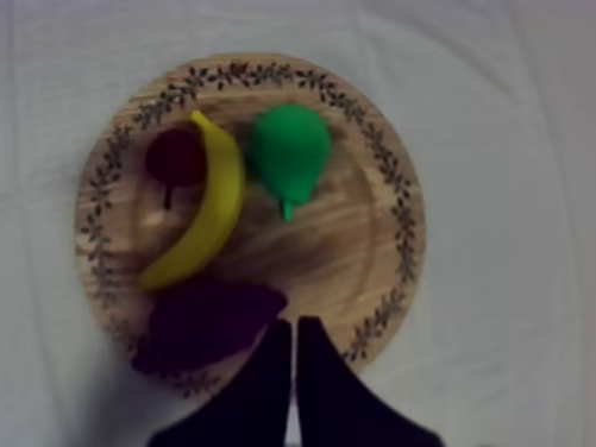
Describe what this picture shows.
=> A dark gripper reaches over a round wooden plate with a leafy border, holding toy fruit including a yellow banana, a green pear, a dark red round fruit and a purple bunch, on a pale cloth.
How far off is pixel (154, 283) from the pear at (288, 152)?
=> 0.146 m
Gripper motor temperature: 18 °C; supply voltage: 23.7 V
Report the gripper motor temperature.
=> The gripper motor temperature is 18 °C.
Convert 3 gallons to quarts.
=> 3 gallons is 12 quarts.
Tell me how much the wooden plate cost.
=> Can't tell from the photo.
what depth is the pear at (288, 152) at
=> 0.356 m
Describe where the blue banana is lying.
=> The banana is yellow, and it's on the plate.
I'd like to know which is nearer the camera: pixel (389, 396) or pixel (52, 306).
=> Pixel (52, 306)
